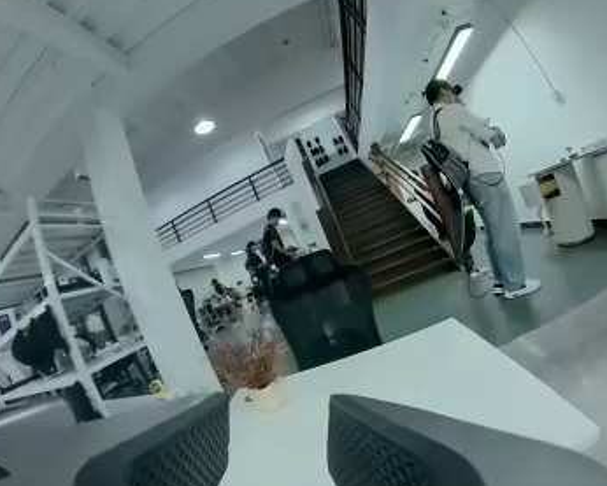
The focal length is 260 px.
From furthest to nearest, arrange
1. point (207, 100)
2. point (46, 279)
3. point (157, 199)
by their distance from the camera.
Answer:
1. point (157, 199)
2. point (207, 100)
3. point (46, 279)

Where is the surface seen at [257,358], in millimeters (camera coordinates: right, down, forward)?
(-115, 291, 622)

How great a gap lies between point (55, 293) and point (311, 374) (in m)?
1.239

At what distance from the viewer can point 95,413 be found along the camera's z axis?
90.3cm

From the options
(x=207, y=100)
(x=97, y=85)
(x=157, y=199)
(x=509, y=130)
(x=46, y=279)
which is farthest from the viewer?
(x=157, y=199)

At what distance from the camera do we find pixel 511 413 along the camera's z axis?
1.080ft

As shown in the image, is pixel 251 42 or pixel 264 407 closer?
pixel 264 407

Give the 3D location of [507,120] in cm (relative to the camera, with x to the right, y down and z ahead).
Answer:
(234.5, -143.4, 255.2)

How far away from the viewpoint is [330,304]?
1.219 meters

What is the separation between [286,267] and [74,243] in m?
1.449

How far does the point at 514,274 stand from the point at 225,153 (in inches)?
267.52

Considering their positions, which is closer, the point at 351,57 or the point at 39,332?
the point at 39,332

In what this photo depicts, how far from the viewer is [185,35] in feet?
4.279

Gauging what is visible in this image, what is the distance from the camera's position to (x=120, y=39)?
3.976 ft

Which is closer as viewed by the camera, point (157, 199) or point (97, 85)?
point (97, 85)

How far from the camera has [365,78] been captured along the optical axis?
3.168 m

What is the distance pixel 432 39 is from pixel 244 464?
3.675 meters

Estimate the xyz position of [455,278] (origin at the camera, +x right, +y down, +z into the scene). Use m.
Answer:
(1.535, 0.334, 2.491)

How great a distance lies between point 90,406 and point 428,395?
1421mm

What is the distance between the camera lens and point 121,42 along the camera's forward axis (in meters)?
1.241

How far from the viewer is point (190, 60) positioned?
4.649ft

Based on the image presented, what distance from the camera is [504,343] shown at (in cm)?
119.5

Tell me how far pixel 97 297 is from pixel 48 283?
498 mm
